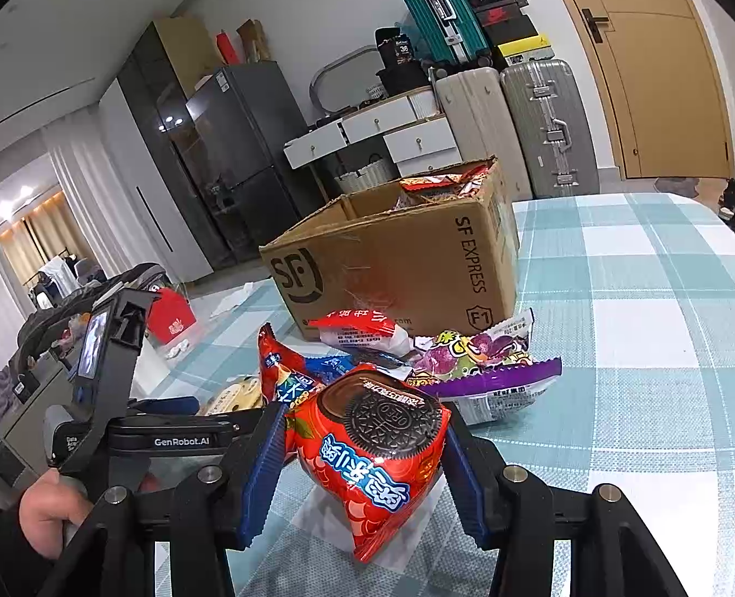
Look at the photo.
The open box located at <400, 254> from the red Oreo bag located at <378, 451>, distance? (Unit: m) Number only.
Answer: 0.173
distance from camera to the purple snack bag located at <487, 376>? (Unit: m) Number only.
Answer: 0.164
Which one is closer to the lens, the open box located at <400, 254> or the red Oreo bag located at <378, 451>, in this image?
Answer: red Oreo bag
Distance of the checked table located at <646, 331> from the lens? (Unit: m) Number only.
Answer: 0.188
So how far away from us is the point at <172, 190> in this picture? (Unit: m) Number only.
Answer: 2.768
